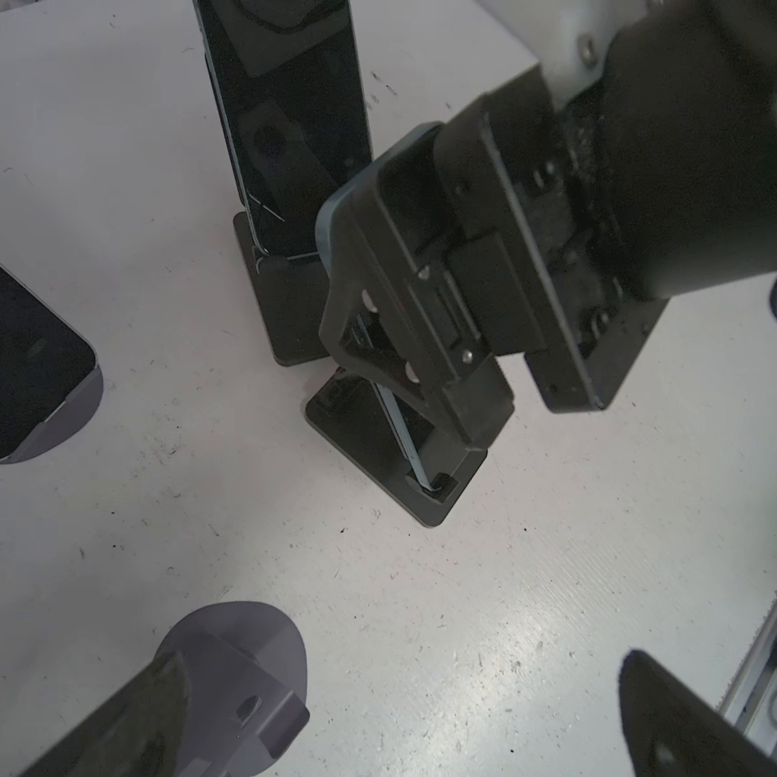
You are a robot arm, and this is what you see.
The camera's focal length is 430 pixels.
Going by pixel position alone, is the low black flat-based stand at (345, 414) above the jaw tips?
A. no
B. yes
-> B
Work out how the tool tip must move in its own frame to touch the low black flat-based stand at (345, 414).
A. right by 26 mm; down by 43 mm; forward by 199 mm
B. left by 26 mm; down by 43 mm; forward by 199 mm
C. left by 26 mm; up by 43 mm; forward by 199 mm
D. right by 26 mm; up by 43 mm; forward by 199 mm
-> B
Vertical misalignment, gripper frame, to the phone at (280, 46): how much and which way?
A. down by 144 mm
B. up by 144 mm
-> B
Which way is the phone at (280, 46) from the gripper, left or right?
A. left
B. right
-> A
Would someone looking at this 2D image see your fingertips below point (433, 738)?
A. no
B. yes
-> A
